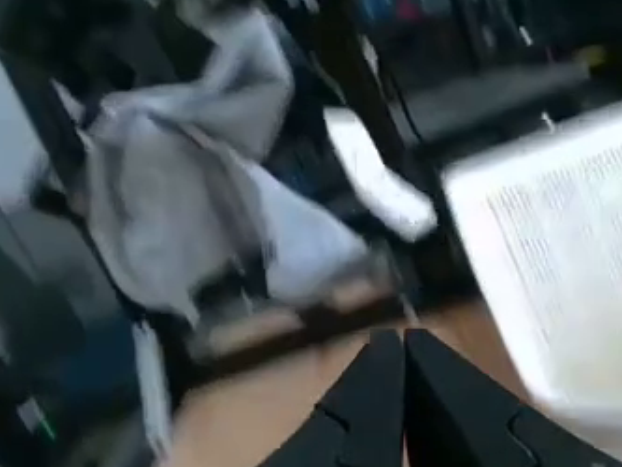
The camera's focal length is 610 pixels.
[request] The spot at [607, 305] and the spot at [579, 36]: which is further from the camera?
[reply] The spot at [579, 36].
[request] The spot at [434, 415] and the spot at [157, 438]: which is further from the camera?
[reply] The spot at [157, 438].
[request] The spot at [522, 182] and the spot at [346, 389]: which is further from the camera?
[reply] The spot at [522, 182].
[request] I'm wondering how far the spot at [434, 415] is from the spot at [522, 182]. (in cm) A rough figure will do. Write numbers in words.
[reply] Thirty-eight centimetres.
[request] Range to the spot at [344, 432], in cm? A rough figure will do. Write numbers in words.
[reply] Seven centimetres.
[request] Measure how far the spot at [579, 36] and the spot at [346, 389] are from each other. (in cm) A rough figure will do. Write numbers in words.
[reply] Three hundred thirty-four centimetres.
